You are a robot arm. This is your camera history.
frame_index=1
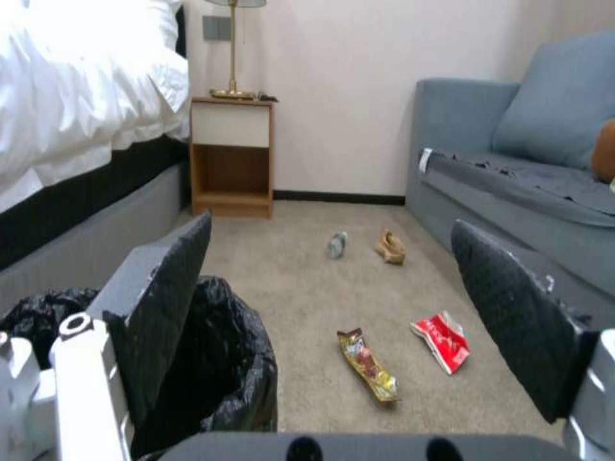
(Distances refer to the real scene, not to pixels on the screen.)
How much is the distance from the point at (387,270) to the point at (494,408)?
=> 56.2 cm
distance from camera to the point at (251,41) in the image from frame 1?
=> 175.5 cm
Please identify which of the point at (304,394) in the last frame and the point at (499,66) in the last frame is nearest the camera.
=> the point at (304,394) in the last frame
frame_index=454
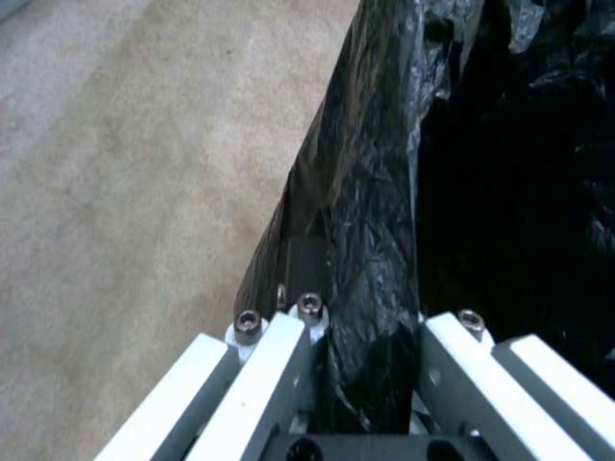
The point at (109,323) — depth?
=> 39.7 cm
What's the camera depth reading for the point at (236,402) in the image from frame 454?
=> 6.4 cm
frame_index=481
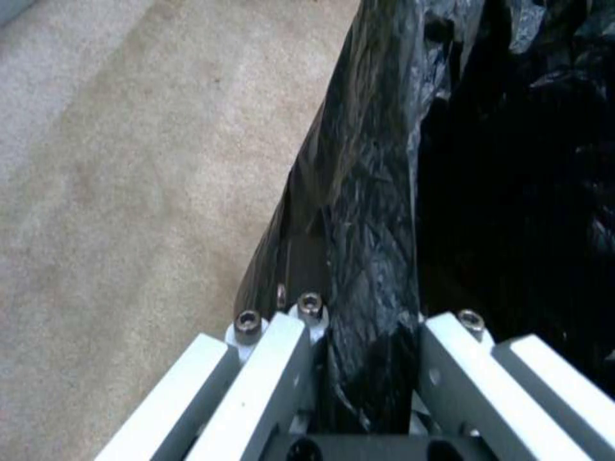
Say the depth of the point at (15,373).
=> 33.8 cm
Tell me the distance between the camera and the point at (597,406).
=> 6.3 cm
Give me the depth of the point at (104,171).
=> 46.5 cm
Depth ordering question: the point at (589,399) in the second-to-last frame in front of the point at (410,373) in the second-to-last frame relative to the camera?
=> yes
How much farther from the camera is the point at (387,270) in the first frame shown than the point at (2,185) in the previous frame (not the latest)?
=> 79.9 cm
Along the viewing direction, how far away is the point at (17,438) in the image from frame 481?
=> 32.1 cm
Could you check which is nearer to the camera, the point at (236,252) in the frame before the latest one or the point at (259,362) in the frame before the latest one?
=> the point at (259,362) in the frame before the latest one
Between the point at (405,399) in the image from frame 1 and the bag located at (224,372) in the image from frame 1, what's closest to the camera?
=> the bag located at (224,372) in the image from frame 1
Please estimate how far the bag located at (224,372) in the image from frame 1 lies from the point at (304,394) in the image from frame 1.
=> 30.8 cm
